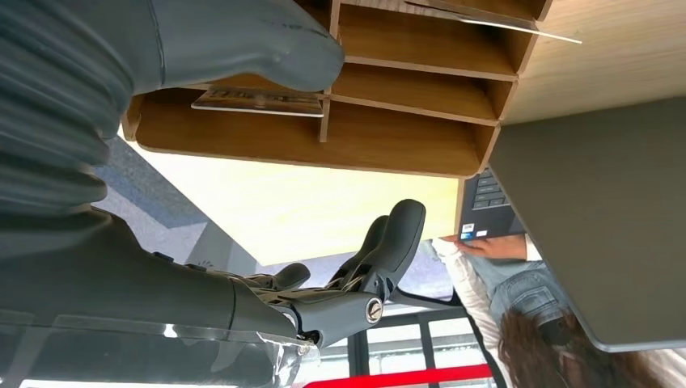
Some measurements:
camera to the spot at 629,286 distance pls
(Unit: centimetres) 18.7 cm.
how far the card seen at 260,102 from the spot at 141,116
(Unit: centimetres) 7.7 cm.
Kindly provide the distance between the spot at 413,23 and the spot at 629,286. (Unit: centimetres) 18.9 cm.
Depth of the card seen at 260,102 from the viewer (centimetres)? 15.8 cm.
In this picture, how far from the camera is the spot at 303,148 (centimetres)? 19.5 cm.
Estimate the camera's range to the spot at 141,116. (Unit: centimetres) 18.8 cm.
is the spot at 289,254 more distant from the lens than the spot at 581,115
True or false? True.
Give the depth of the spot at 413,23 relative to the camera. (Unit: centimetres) 20.2 cm.
